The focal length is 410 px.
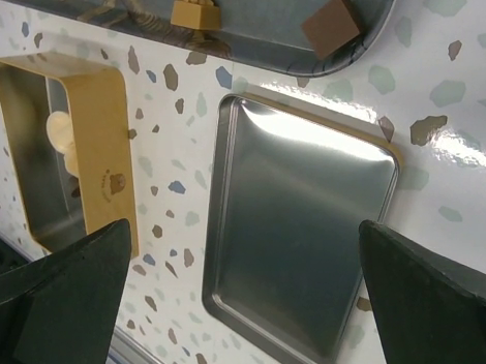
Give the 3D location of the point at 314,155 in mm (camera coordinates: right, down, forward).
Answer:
(43, -16, 242)

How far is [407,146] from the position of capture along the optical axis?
0.208 metres

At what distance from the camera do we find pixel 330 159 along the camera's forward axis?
0.236 m

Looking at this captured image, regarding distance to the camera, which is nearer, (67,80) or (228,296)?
(67,80)

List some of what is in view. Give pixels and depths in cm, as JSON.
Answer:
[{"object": "brown square", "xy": [331, 26], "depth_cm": 18.7}, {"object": "gold tin", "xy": [105, 133], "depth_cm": 32.6}]

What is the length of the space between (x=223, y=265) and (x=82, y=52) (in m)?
0.217

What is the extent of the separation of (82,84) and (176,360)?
0.298m

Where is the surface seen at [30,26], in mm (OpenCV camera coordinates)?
(-201, -147, 382)

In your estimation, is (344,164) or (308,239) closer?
(344,164)

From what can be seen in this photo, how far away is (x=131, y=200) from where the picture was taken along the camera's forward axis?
372mm

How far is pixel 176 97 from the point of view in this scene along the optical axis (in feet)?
0.974

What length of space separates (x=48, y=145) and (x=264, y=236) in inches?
10.15

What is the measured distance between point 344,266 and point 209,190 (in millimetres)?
114

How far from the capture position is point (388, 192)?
0.719 feet

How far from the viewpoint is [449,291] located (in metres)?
0.082

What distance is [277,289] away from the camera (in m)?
0.300

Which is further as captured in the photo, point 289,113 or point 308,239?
point 308,239

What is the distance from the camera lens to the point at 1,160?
1.763 ft
